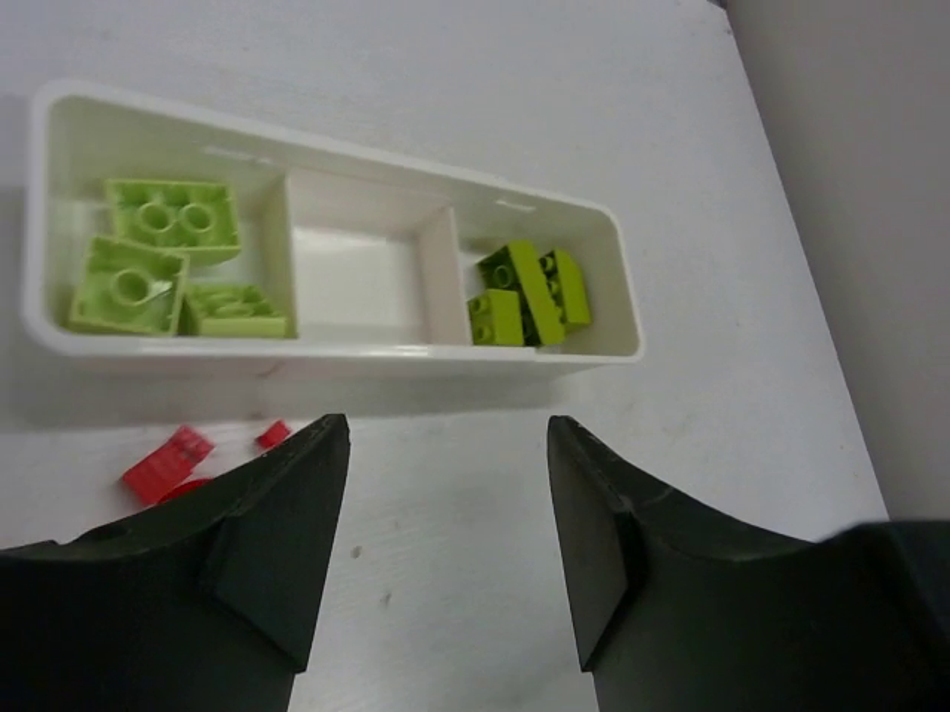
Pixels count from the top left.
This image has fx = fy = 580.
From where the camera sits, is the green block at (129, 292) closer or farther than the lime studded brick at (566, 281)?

closer

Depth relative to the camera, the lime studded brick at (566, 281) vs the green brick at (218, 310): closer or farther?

farther

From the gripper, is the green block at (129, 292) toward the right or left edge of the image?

left

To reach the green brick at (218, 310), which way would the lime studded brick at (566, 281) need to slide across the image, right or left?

left

